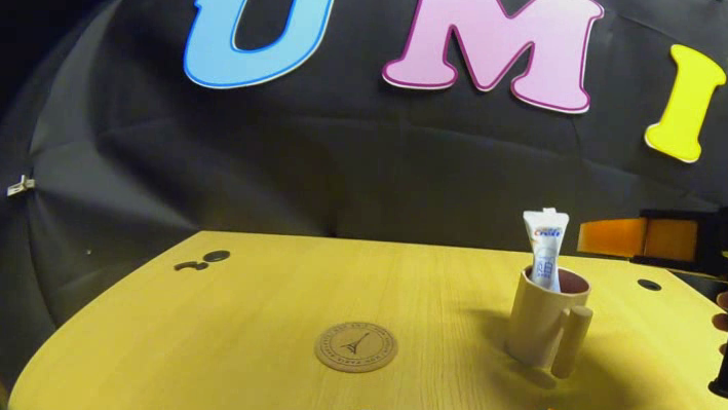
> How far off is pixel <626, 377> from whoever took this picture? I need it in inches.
8 in.
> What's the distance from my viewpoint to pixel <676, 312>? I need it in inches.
12 in.
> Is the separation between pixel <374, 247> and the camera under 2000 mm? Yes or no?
Yes.
